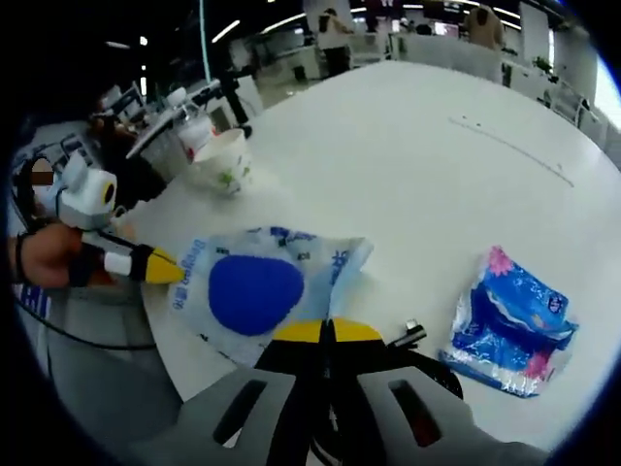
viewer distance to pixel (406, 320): 136mm
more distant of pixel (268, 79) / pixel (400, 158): pixel (268, 79)
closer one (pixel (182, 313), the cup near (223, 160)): pixel (182, 313)
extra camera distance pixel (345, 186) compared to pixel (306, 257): 62mm
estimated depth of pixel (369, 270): 169mm
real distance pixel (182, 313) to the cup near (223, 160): 179mm
